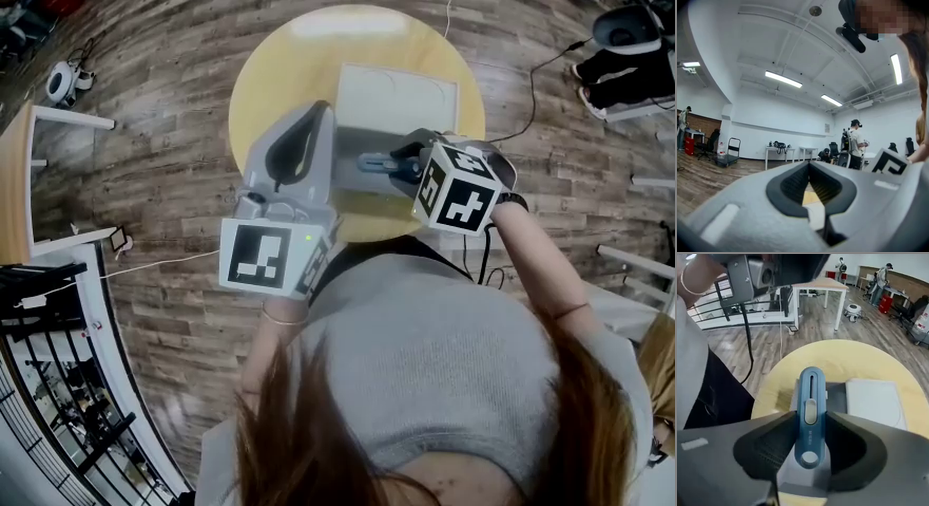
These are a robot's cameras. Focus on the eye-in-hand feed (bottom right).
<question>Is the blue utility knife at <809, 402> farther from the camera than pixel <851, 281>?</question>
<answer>No.</answer>
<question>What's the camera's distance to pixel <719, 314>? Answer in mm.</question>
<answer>1880 millimeters.</answer>
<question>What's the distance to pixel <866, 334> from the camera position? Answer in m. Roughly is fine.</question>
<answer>1.49 meters.</answer>
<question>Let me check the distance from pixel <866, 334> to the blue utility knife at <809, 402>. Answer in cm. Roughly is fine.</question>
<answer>191 centimeters.</answer>
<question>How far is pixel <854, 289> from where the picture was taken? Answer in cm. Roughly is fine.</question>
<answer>349 centimeters.</answer>
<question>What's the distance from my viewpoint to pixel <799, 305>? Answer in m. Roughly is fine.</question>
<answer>2.26 meters.</answer>
